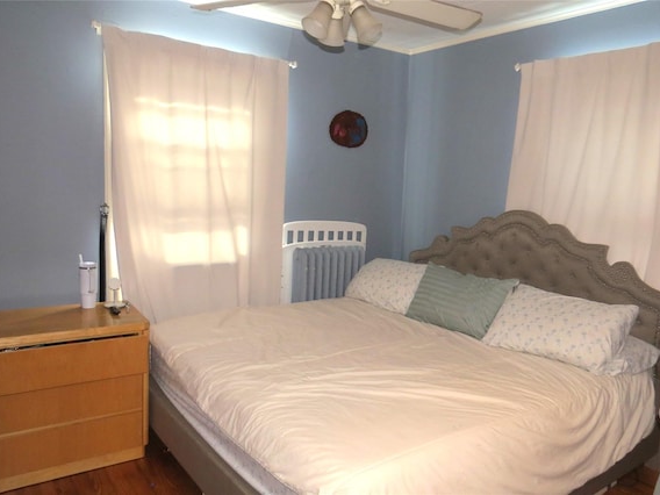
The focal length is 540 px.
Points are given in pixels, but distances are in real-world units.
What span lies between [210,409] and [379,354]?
0.79 m

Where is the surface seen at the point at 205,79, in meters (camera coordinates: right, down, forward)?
(-0.69, -0.93, 3.02)

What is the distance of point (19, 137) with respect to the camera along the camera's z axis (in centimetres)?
265

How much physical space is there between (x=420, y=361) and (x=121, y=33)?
86.2 inches

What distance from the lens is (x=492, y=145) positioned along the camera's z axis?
3.38 metres

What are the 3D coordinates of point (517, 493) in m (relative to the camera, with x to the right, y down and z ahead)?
(0.61, 0.80, 1.73)

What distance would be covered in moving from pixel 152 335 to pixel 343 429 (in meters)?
1.31

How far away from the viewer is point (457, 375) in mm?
2178

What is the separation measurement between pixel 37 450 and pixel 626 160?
3.02 metres

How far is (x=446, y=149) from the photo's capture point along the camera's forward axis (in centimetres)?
368

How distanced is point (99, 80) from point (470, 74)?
2232mm

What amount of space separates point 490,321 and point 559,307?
0.34 meters

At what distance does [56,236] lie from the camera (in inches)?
110

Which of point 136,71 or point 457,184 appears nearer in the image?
point 136,71

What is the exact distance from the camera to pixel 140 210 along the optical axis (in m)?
2.91

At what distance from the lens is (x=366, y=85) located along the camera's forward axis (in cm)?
377

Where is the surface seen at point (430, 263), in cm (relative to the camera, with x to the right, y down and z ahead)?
(62, 10, 329)

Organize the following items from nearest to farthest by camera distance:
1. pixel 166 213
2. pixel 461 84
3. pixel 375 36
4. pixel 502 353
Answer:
pixel 375 36 < pixel 502 353 < pixel 166 213 < pixel 461 84

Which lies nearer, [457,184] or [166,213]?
[166,213]

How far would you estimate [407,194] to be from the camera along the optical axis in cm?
404

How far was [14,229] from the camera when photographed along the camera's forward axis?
2676 mm

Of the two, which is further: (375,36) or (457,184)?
(457,184)

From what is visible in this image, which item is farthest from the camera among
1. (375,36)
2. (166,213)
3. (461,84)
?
(461,84)
